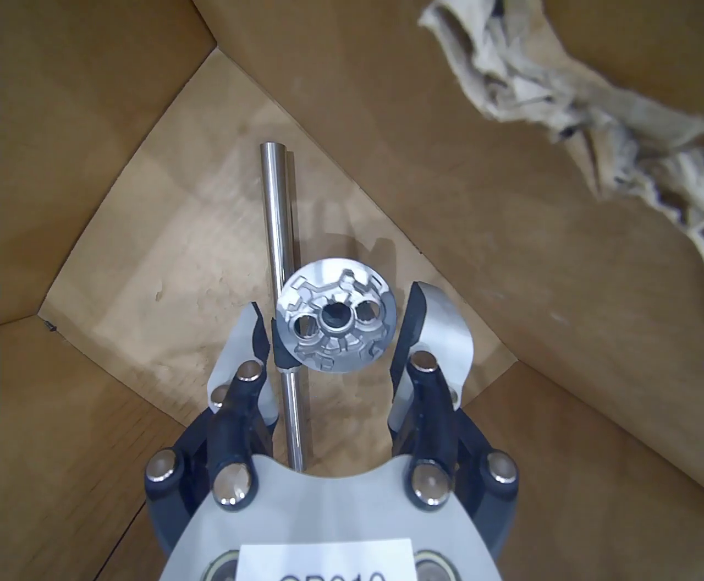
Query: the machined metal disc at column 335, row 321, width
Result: 5.6 cm wide.
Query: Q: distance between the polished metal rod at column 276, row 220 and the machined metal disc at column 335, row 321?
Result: My estimate is 7.0 cm.
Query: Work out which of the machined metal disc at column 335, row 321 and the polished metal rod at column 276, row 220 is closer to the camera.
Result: The closer one is the machined metal disc.
